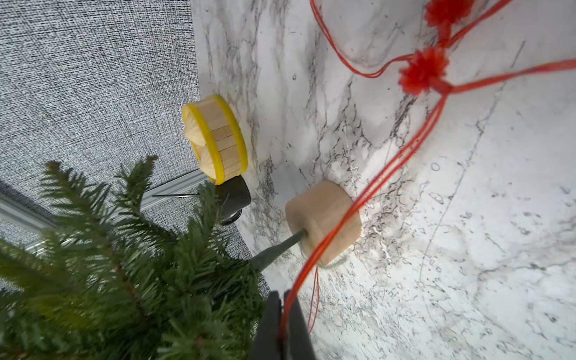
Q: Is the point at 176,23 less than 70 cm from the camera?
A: yes
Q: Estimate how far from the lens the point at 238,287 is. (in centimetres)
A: 20.7 cm
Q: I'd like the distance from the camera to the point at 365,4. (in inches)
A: 6.2 in
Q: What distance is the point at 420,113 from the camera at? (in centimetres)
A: 15.7 cm
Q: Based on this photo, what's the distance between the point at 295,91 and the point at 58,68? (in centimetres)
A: 42.9 cm
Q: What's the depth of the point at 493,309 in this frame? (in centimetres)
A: 17.0 cm
